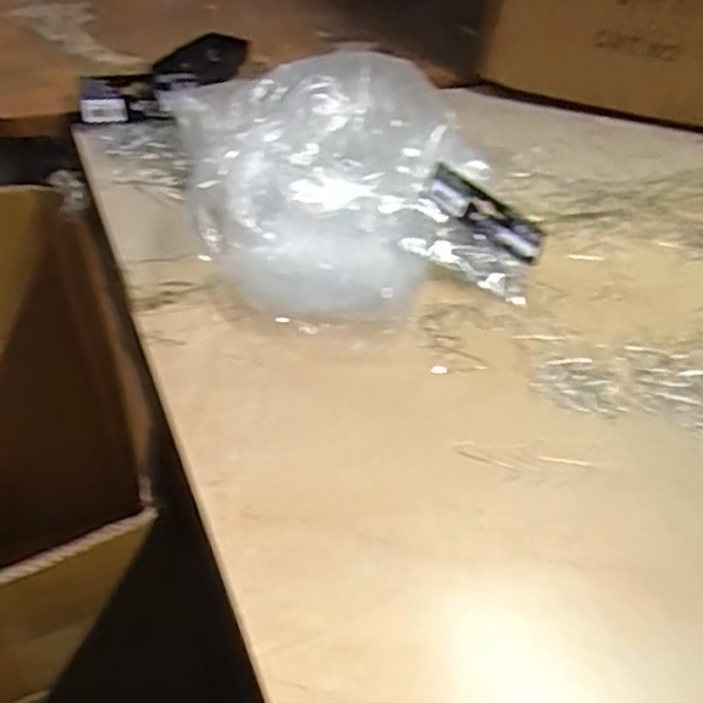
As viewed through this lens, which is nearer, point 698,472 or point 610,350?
point 698,472

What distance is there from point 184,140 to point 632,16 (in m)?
0.419

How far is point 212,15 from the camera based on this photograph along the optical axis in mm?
800

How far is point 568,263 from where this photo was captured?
0.525m

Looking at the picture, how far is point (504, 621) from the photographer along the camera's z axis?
316 millimetres

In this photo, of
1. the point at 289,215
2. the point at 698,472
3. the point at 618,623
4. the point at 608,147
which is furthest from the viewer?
the point at 608,147

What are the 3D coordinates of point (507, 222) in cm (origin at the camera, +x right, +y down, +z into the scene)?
(11.7, -9.7, 53.2)

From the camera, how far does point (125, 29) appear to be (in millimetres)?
676

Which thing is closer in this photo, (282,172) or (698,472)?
(698,472)

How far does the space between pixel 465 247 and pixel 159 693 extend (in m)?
0.405

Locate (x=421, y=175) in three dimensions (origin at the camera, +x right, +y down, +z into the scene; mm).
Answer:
(52, -129, 519)

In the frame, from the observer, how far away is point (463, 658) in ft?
0.994

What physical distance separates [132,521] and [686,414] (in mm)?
325

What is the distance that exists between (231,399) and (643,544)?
0.753 feet

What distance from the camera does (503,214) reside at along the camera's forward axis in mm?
536

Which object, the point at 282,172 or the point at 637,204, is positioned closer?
the point at 282,172

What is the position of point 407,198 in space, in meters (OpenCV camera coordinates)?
(0.040, -0.111, 0.513)

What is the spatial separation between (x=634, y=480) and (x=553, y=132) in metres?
0.419

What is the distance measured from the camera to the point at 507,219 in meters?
0.535

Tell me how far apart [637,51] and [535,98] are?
10.5 centimetres

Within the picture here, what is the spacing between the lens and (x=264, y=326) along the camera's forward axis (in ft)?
1.459

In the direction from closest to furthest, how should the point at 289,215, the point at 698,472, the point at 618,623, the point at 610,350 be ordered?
the point at 618,623 → the point at 698,472 → the point at 610,350 → the point at 289,215

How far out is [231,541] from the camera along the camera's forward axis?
33.4 cm
